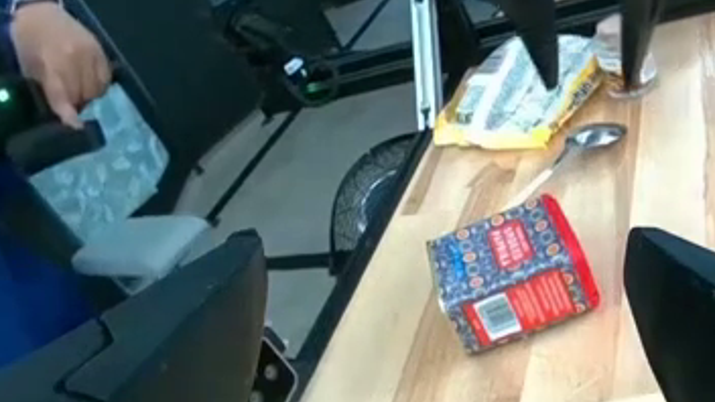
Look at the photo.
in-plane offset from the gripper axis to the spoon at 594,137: 13.7 cm right, 10.7 cm down
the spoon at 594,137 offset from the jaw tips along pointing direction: 37.5 cm
